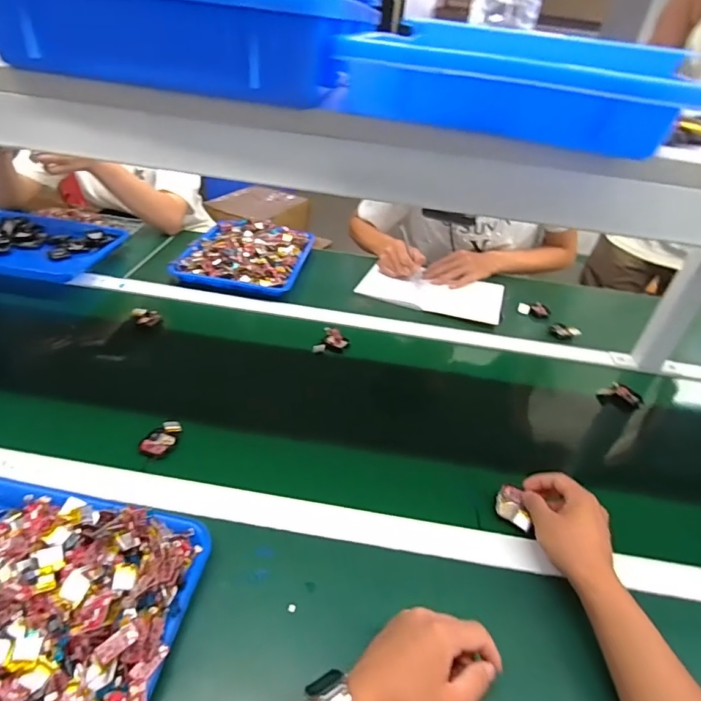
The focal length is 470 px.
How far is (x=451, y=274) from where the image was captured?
1.028 meters

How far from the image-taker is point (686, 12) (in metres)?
0.986

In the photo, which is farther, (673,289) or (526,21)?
(673,289)

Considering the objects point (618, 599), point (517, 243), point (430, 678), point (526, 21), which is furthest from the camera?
point (517, 243)

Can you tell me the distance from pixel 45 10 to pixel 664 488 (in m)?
1.471

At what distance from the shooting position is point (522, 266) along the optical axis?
109.0 cm

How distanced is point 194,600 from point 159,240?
33.59 inches

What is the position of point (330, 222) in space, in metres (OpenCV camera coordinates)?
(-0.111, -0.704, 2.558)

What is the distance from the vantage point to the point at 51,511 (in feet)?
1.515

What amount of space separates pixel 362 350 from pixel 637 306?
0.637 meters

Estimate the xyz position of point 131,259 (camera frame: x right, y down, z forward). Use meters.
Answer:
(-0.459, -0.192, 0.962)

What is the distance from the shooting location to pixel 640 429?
124.0 cm

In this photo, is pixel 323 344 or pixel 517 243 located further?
pixel 517 243

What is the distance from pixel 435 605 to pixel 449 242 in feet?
2.700

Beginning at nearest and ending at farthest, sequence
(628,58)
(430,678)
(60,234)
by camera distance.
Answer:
(628,58), (430,678), (60,234)

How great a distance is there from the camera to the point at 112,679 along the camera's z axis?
1.226ft

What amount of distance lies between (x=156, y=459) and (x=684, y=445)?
1.172m

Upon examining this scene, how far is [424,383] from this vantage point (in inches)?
32.76

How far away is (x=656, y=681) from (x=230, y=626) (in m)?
0.356

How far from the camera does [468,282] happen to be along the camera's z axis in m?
1.032

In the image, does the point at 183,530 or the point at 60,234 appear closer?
the point at 183,530

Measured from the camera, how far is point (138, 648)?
373 millimetres

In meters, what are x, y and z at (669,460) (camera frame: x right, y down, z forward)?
(0.780, 0.268, 1.192)
